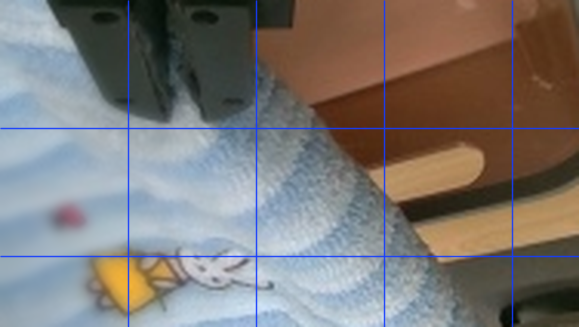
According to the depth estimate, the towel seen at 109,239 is 190 millimetres from the camera.
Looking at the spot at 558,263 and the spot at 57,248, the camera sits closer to the spot at 57,248.
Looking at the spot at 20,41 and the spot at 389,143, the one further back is the spot at 389,143.
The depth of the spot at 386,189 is 456 millimetres.
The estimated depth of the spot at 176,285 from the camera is 198 millimetres.
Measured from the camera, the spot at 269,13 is 88 millimetres away.
